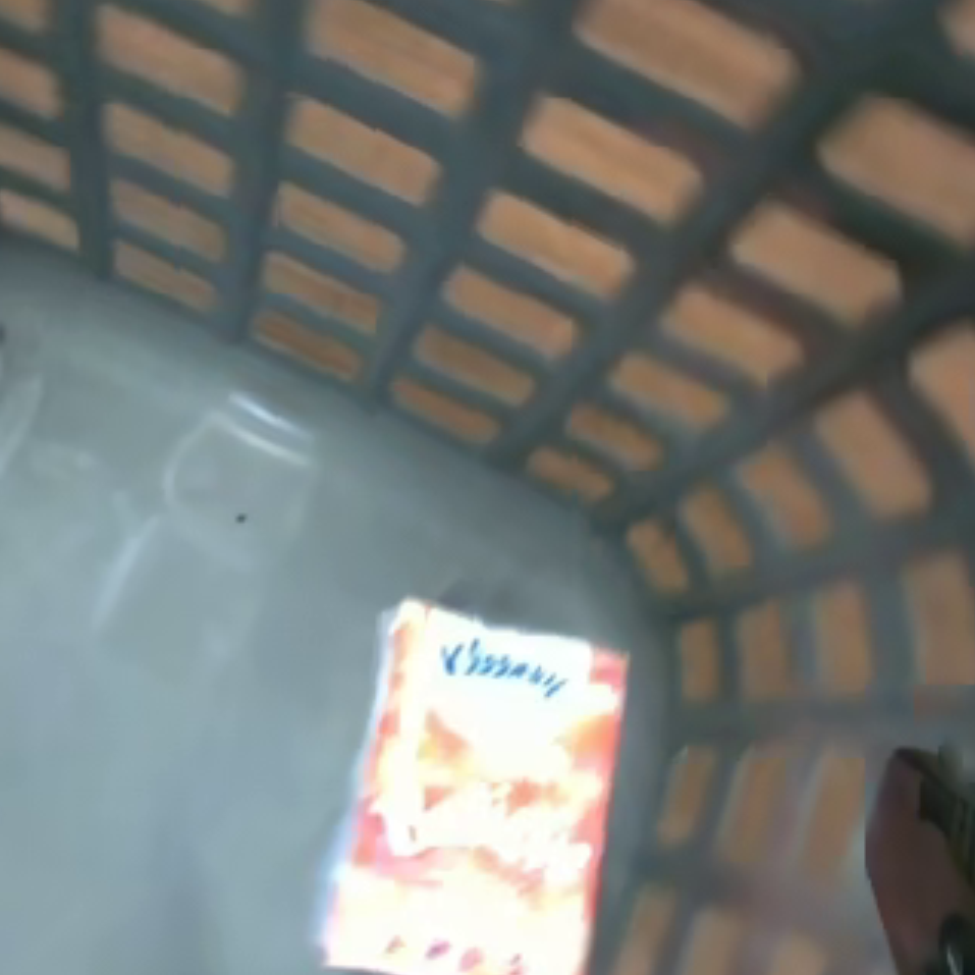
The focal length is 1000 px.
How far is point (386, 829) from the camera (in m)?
0.196
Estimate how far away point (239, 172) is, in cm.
18.4
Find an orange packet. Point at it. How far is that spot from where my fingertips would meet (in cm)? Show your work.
Where the fingertips would meet: at (367, 805), depth: about 9.5 cm
Orange packet: at (487, 805), depth: about 19.9 cm
Ahead = object depth - fingertip depth = 19.9 - 9.5 = 10.4 cm
Right of the fingertips: about 2.3 cm
Down from the fingertips: about 3.7 cm
Total distance = sqrt(ahead^2 + right^2 + down^2) = sqrt(10.4^2 + 2.3^2 + 3.7^2) = 11.3 cm
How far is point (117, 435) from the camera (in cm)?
23.8
